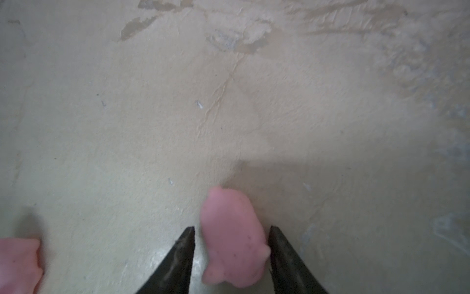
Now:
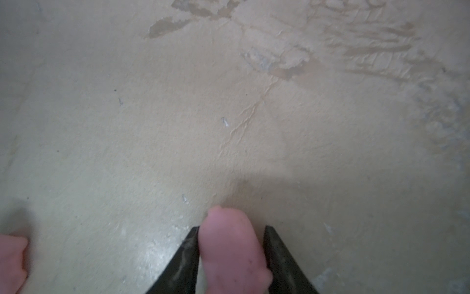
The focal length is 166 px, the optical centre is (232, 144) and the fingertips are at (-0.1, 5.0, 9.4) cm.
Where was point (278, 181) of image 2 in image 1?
[255, 151]
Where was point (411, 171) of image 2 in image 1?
[383, 118]
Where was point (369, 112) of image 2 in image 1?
[335, 68]
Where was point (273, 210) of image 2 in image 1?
[253, 178]
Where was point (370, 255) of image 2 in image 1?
[351, 206]
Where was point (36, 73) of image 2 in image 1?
[28, 93]
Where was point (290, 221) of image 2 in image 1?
[270, 186]
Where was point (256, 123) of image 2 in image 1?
[228, 100]
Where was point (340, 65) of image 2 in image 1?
[302, 29]
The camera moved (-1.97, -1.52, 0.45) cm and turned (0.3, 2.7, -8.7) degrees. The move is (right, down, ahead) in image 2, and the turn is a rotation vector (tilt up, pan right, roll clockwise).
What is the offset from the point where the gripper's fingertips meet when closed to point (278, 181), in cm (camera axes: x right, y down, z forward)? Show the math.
Match in image 1: (255, 151)
Lens distortion: small
With the camera's turn undone = (255, 151) rotated by (-0.3, -2.7, 8.7) degrees = (246, 155)
Shift in x = 246 - 278 = -32 px
Pixels from centre = 246 - 232 = 14 px
Depth = (focal length * move right - pixels from centre * move ahead) / shift = (166 * (-1.97) - 14 * 0.45) / (-32) = (-327.02 - 6.3) / (-32) = -333.32 / (-32) = 10.4 cm
Right of the camera = (x - centre x) * depth / focal length = (278 - 232) * 10.4 / 166 = 2.9 cm
Down from the camera = (y - centre y) * depth / focal length = (181 - 144) * 10.4 / 166 = 2.3 cm
Offset = (right, down, depth) - fingertips = (2.9, 2.3, 10.4) - (-0.1, 5.0, 9.4) = (3.0, -2.7, 1.0) cm
If I closed now, would that point be between the fingertips? no
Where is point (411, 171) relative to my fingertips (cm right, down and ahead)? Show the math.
Match in image 1: (383, 118)
Lens distortion: small
With the camera's turn undone = (383, 118) rotated by (-0.3, -2.7, 8.7) degrees = (371, 142)
Shift in x = 371 - 411 = -40 px
Pixels from centre = 371 - 232 = 139 px
Depth = (focal length * move right - pixels from centre * move ahead) / shift = (166 * (-1.97) - 139 * 0.45) / (-40) = (-327.02 - 62.55) / (-40) = -389.57 / (-40) = 9.7 cm
Right of the camera = (x - centre x) * depth / focal length = (411 - 232) * 9.7 / 166 = 10.5 cm
Down from the camera = (y - centre y) * depth / focal length = (171 - 144) * 9.7 / 166 = 1.6 cm
Offset = (right, down, depth) - fingertips = (10.5, 1.6, 9.7) - (-0.1, 5.0, 9.4) = (10.6, -3.4, 0.3) cm
If I closed now, would that point be between the fingertips? no
